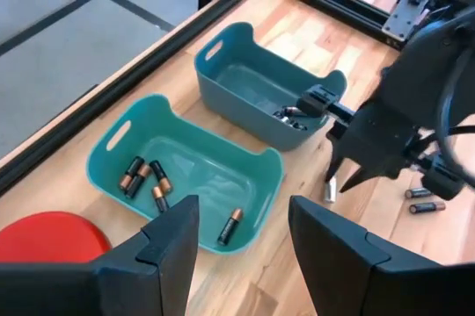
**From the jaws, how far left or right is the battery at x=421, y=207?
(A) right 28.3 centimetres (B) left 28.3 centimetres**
(A)

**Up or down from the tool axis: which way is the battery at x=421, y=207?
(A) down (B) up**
(A)

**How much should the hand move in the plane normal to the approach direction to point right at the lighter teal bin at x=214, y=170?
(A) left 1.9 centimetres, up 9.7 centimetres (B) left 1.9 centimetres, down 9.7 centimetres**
(B)

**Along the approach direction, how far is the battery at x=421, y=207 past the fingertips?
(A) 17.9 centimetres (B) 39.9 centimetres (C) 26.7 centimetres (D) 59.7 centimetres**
(C)

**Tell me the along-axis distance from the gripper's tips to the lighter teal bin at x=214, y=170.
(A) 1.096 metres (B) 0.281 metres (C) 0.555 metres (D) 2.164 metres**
(B)

